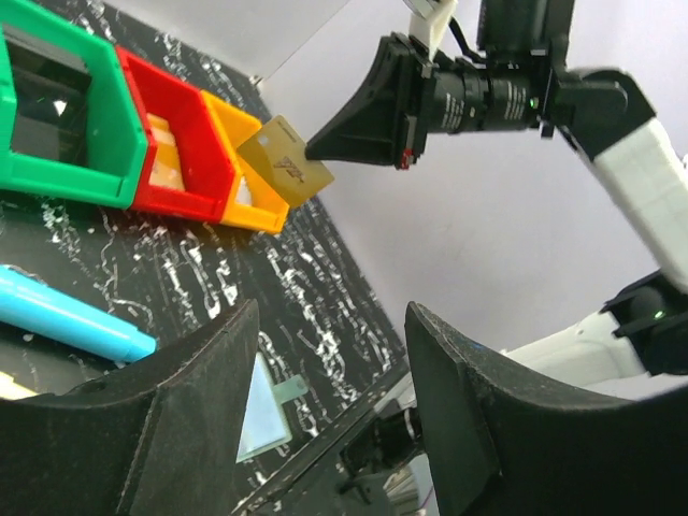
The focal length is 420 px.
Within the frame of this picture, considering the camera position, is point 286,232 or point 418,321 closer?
point 418,321

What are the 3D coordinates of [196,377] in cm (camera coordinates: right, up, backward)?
(-2.8, -2.3, -8.3)

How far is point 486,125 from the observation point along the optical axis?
367mm

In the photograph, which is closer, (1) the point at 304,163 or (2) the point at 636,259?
(1) the point at 304,163

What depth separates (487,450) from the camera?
71mm

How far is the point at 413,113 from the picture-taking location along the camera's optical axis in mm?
354

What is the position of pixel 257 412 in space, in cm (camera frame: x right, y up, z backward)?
(-8.0, -15.4, -43.0)

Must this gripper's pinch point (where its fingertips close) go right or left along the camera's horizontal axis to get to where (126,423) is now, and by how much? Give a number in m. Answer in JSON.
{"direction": "left", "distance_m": 0.026}

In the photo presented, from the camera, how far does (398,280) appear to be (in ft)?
2.799

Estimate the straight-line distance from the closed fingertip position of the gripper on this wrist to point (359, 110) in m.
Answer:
0.258

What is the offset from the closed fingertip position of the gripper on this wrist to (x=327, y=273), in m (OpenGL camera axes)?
(-0.014, -0.003, -0.594)

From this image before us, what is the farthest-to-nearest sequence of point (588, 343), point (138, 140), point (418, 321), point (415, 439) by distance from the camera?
point (415, 439) → point (588, 343) → point (138, 140) → point (418, 321)

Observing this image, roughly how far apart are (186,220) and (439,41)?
13.77 inches

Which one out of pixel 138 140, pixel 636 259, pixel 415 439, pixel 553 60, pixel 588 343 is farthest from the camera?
pixel 636 259

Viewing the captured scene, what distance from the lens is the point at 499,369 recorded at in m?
0.086

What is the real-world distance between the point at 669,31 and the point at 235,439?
0.843 m

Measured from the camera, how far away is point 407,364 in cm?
80.7

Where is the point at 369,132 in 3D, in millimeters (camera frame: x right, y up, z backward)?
(29, 114, -371)

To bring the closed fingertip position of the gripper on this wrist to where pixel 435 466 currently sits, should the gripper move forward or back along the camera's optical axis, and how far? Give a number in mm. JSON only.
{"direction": "back", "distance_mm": 44}

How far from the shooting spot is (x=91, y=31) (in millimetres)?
569

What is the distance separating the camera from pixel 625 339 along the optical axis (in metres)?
0.428

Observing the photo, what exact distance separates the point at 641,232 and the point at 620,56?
429 millimetres

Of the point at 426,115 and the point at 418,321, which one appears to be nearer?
the point at 418,321

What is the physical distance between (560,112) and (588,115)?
0.022 metres

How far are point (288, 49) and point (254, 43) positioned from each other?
3.72 inches

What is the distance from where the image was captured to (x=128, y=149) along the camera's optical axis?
0.405 meters

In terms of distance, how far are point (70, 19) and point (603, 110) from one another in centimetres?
63.2
